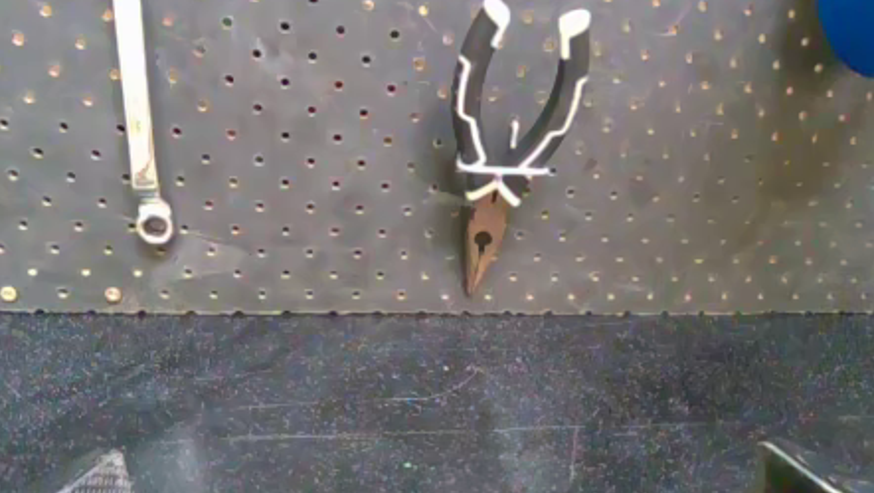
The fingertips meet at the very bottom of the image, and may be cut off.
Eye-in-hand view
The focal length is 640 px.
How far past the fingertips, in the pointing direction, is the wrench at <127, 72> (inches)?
That'd be 8.7 in.
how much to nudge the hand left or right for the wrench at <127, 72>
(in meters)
My estimate is 0.152 m to the left.
